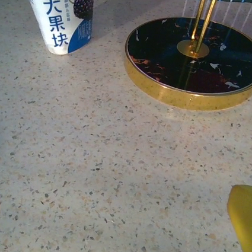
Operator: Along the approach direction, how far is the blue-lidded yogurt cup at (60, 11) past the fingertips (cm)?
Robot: Still 19.8 centimeters.
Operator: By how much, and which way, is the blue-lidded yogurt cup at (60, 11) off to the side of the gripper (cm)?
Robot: 5.3 centimeters left.
